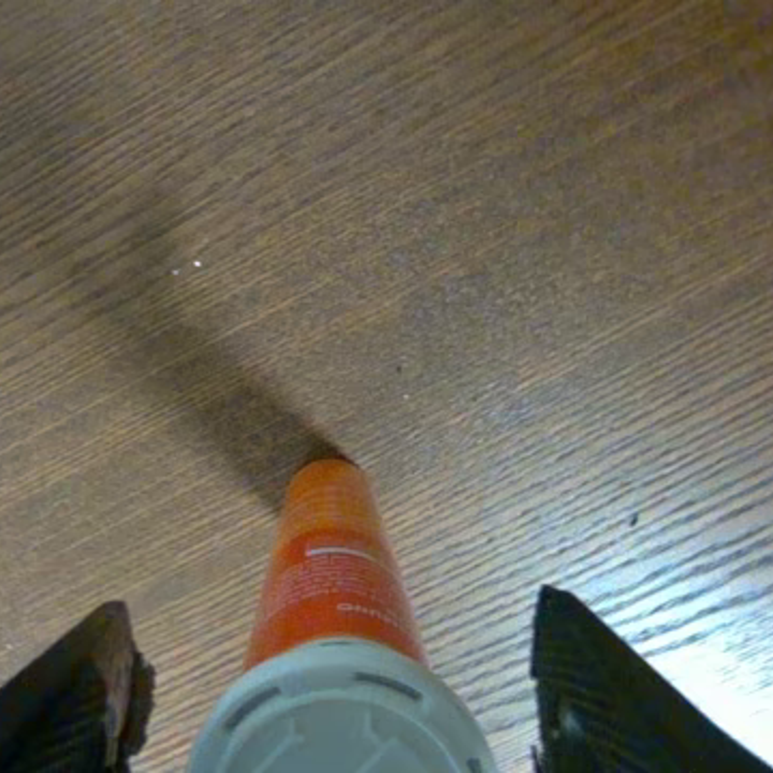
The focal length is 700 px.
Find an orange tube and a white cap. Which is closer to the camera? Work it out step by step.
Orange tube: pixel (333, 582), depth ≈ 10.2 cm
White cap: pixel (342, 707), depth ≈ 7.2 cm
Depths: 7.2 < 10.2
Answer: white cap
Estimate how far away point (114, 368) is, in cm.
20.8
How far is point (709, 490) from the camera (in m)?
0.205
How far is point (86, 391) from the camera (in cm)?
20.9
